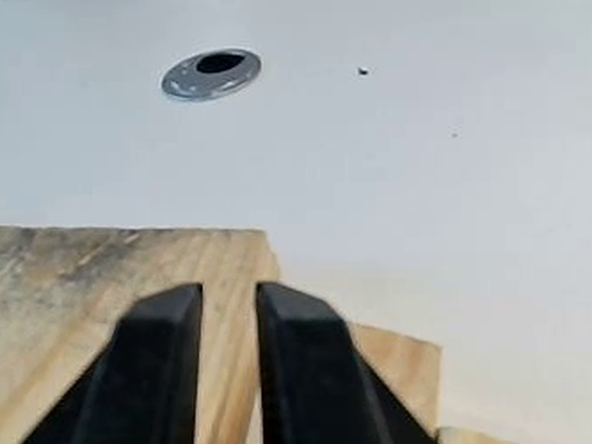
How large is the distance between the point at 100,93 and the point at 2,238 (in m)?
0.164

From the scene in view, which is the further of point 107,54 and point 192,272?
point 107,54

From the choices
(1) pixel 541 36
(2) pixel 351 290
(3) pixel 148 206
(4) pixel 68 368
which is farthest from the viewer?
(1) pixel 541 36

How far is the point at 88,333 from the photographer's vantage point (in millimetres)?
145

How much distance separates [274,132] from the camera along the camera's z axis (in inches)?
10.37

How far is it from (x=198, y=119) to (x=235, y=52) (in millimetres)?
72

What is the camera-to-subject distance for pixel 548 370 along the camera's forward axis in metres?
0.151

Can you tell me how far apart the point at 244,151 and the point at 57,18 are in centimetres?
29.7

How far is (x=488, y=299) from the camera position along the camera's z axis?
0.172 metres

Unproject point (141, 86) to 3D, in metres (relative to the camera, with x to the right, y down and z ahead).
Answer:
(-0.093, -0.082, 0.325)

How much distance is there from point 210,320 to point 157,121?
17.2 centimetres

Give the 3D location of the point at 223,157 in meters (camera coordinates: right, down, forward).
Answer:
(-0.034, -0.030, 0.252)

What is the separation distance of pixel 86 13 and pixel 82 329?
382 mm

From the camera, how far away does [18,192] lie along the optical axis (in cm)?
25.0

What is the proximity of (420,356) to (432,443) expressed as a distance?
0.226ft

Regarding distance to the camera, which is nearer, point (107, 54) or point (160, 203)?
point (160, 203)

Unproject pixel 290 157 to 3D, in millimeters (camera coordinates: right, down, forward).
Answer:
(-3, -28, 244)

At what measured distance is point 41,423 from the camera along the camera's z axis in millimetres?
63

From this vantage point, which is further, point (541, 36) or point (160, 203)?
point (541, 36)

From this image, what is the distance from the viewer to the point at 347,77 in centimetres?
29.5

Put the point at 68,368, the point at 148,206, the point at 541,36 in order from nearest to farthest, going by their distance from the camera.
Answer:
the point at 68,368 < the point at 148,206 < the point at 541,36

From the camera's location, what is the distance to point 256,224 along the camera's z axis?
0.693 feet

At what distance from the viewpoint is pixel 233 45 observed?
1.155ft
